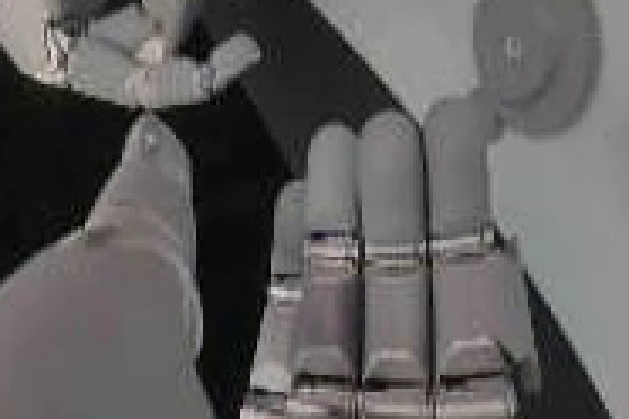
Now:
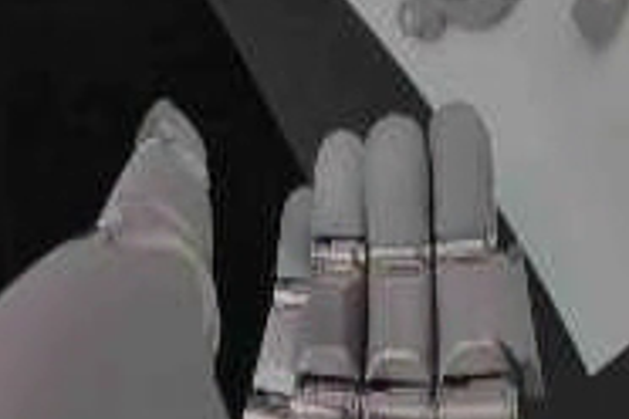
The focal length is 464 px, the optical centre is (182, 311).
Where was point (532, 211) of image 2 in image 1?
[593, 330]
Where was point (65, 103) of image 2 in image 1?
[92, 173]
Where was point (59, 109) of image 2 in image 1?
[85, 179]
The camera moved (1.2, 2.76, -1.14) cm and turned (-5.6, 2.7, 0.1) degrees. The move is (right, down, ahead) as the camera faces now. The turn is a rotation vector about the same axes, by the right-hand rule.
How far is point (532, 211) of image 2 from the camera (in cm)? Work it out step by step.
In image 1: (593, 330)
Lens distortion: too large to triangulate
Estimated depth ≈ 17.5 cm
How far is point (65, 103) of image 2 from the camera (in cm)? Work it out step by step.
In image 1: (92, 173)
Lens distortion: too large to triangulate
Estimated depth ≈ 88.8 cm
